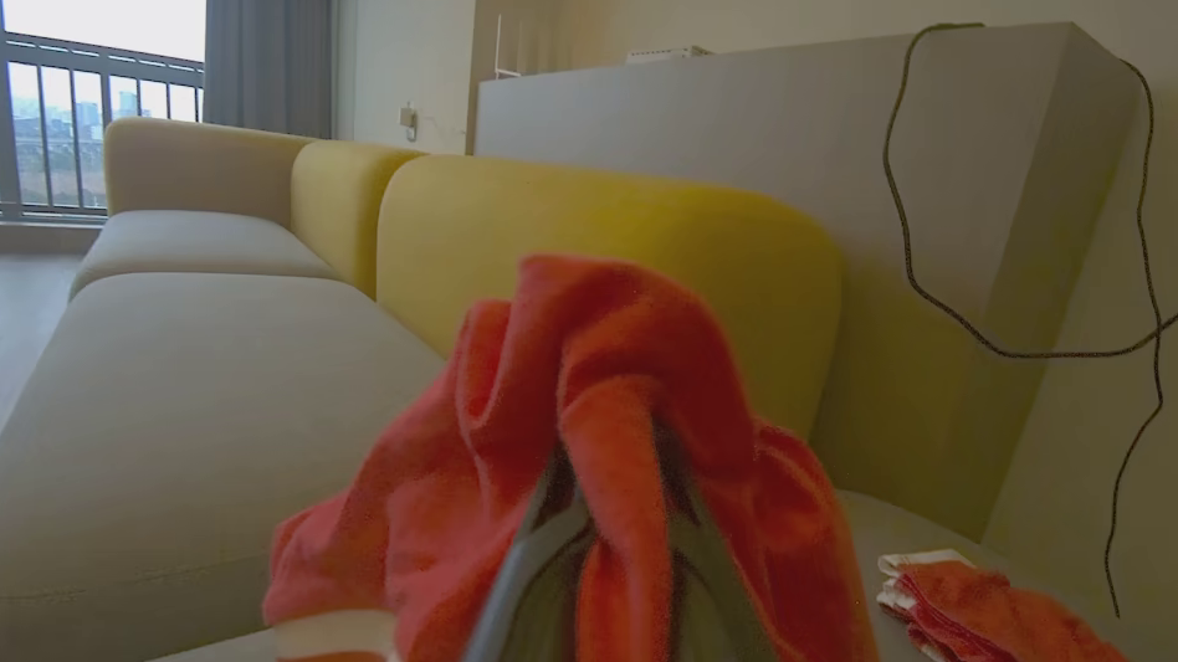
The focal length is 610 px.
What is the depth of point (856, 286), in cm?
80.0
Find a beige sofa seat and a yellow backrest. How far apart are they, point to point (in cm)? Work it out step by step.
Beige sofa seat: at (162, 252), depth ~ 147.0 cm
Yellow backrest: at (477, 211), depth ~ 104.3 cm
Gap across the image ~ 88.4 cm
Depth gap = 147.0 - 104.3 = 42.7 cm
Distance = sqrt(gap across the image**2 + depth gap**2) = sqrt(88.4**2 + 42.7**2) = 98.2 cm
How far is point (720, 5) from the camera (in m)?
1.315
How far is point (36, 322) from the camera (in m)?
1.904
